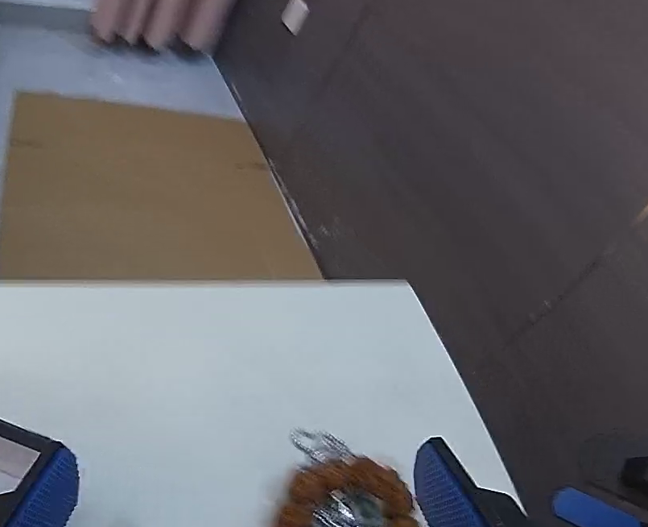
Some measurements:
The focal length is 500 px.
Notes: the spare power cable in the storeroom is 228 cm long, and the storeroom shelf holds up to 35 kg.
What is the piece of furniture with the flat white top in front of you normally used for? Putting things on
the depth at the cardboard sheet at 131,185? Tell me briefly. I'd estimate 102.6 centimetres.
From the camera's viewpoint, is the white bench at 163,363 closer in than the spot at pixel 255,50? yes
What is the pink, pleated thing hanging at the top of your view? A curtain
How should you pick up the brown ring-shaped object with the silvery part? Close your fingers gently around its brown ring and lift it slowly, so the silvery part doesn't snag.
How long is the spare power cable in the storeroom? The spare power cable is 228 cm long.
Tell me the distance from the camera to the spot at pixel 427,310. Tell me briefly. 88.7 centimetres.
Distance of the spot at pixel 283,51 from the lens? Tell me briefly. 130.5 centimetres from the camera.
